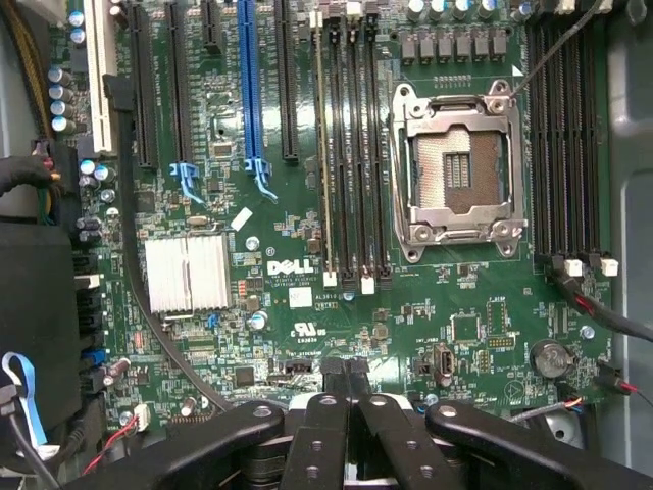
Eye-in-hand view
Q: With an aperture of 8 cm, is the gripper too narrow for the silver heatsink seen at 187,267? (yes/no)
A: No
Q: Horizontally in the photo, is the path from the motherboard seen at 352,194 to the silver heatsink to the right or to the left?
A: Left
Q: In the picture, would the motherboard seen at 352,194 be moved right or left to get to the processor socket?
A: Right
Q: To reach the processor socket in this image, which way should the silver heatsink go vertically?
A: Up
